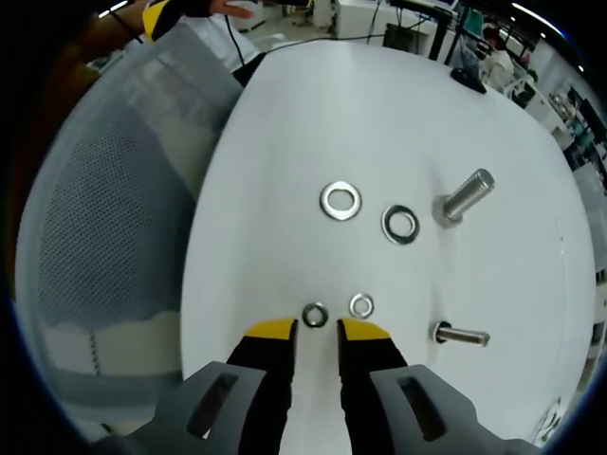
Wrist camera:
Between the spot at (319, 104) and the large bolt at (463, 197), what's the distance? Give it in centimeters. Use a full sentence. Measured in 3D, the distance from the spot at (319, 104) to the large bolt at (463, 197) is 19.5 cm.
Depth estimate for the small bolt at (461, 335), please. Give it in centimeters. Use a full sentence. The z-distance from the camera to the small bolt at (461, 335) is 9.5 cm.
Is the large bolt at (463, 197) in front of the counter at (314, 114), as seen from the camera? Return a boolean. true
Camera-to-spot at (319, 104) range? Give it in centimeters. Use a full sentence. The distance between the lens and the spot at (319, 104) is 21.6 cm.
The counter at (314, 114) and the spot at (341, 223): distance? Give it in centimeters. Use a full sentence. The vector from the counter at (314, 114) to the spot at (341, 223) has a length of 14.1 cm.
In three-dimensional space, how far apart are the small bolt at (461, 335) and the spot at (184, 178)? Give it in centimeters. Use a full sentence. Between the small bolt at (461, 335) and the spot at (184, 178), the distance is 28.3 cm.
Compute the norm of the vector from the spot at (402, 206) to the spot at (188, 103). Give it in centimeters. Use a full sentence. A straight line from the spot at (402, 206) to the spot at (188, 103) would be 25.9 cm long.
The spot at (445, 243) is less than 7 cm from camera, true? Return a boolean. false
